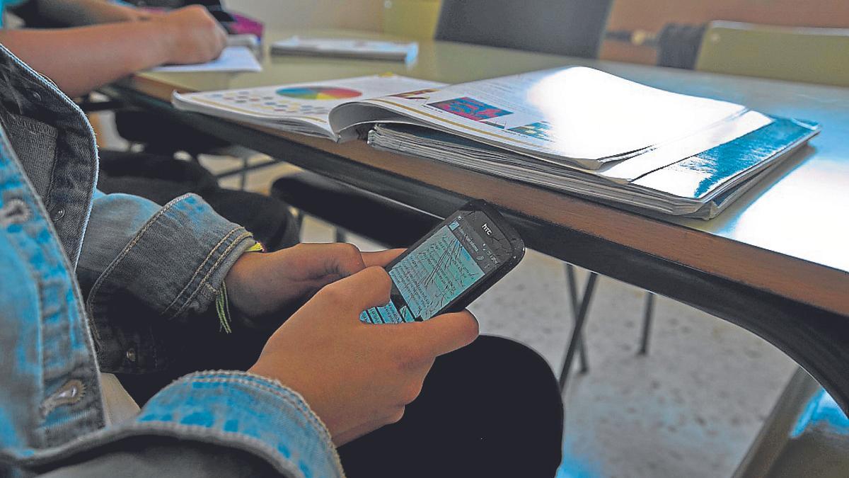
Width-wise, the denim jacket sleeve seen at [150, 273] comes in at thirteen centimetres.
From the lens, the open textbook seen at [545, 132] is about forty-nine centimetres away.
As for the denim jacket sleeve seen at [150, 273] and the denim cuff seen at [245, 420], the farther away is the denim jacket sleeve.
